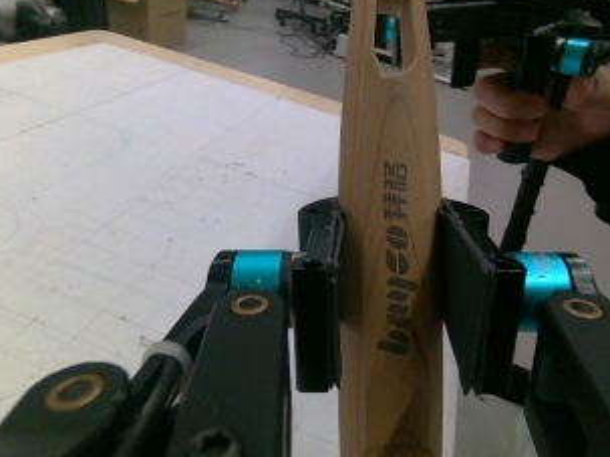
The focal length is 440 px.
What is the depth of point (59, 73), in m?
0.462
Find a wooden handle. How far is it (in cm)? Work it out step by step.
Pixel: (389, 236)
Opposite edges: (345, 215), (433, 215)
Size in pixels = 433 - 345 = 88 px
Actual size ~ 1.7 cm
Distance from the camera = focal length * actual size / size in pixels = 440 * 1.7 / 88 = 8.5 cm
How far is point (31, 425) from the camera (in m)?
0.048
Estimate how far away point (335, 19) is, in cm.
361.7
